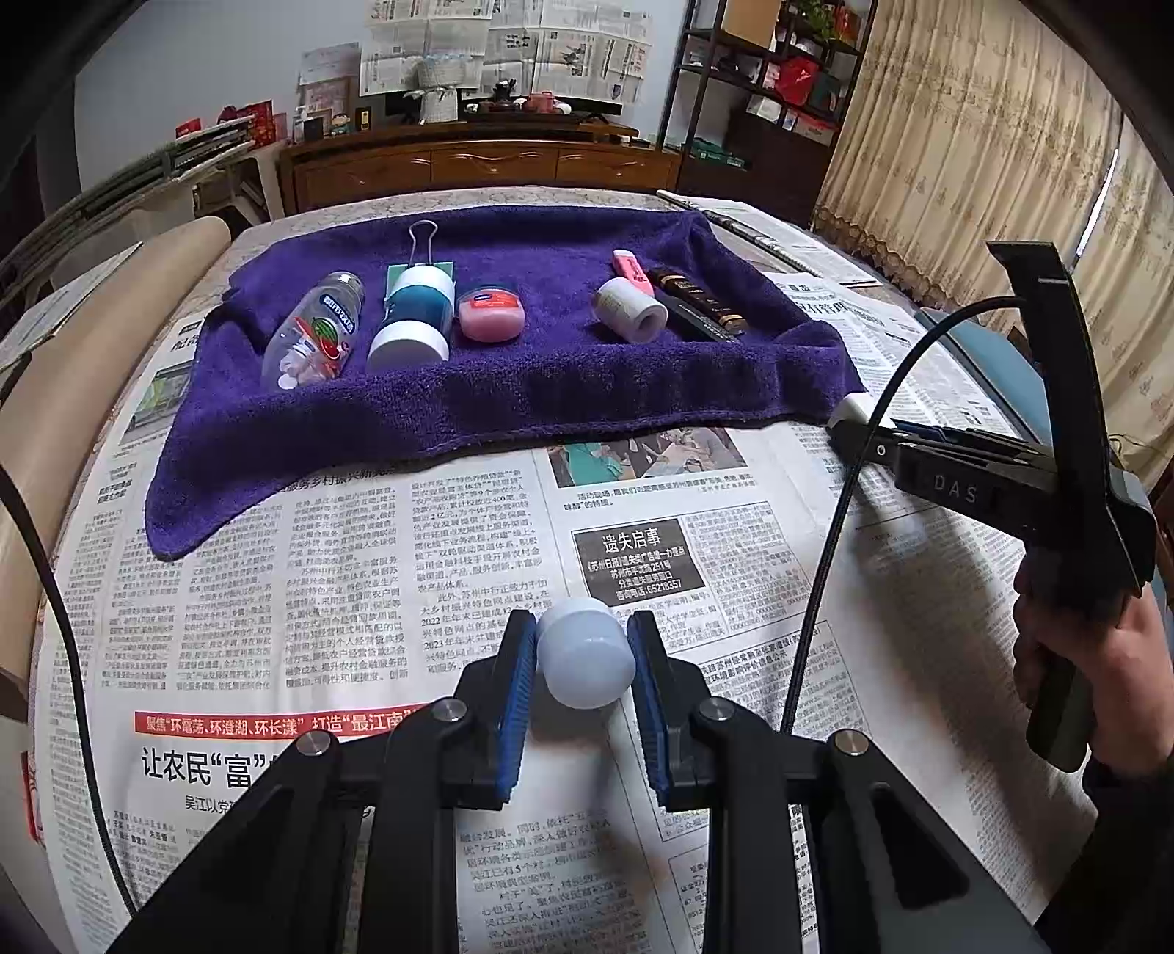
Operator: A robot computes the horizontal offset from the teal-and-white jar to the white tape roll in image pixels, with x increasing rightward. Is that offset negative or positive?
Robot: positive
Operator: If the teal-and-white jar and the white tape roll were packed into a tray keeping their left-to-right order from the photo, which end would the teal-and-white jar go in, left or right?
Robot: left
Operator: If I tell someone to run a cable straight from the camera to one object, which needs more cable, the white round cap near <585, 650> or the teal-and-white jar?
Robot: the teal-and-white jar
